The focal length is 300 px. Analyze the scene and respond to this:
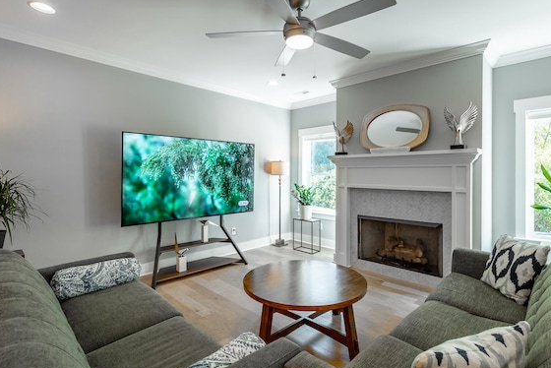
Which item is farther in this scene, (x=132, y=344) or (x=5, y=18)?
(x=5, y=18)

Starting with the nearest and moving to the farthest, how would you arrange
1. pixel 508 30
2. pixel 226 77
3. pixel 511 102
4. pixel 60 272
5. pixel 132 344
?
pixel 132 344
pixel 60 272
pixel 508 30
pixel 511 102
pixel 226 77

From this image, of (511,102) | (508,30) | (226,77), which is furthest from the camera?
(226,77)

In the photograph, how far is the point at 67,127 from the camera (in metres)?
3.22

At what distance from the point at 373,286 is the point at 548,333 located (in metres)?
2.50

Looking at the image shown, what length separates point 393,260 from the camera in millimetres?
3767

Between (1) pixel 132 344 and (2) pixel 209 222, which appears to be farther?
(2) pixel 209 222

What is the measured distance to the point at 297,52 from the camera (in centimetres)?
319

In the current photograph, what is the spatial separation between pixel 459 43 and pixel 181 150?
329 cm

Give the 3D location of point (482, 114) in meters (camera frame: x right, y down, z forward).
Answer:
(2.14, -0.72, 2.98)

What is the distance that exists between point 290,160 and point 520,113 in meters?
3.49

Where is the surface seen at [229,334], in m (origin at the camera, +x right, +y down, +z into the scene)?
(-0.37, 1.21, 2.46)

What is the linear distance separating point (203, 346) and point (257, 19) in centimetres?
245

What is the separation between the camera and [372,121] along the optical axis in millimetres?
3777

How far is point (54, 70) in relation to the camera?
313cm

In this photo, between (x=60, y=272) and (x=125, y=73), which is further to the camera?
(x=125, y=73)

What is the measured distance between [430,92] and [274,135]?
2.72 m

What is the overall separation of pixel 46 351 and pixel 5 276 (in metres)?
0.73

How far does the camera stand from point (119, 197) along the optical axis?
3.61m

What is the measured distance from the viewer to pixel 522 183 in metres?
3.12

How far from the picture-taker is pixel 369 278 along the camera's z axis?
3653mm

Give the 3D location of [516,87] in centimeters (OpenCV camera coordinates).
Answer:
(264, -107, 314)

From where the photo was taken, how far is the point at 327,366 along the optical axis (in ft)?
3.50
